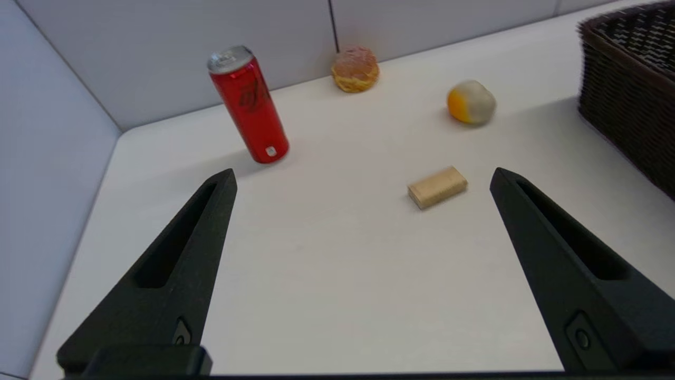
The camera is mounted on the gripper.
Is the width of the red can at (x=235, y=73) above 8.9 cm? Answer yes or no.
no
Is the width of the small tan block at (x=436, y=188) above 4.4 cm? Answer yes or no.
no
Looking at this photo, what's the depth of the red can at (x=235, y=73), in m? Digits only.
0.373
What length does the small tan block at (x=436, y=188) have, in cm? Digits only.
6.5
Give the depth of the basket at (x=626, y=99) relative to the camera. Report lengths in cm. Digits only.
35.4
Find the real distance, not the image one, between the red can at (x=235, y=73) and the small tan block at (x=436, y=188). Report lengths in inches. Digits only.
10.2
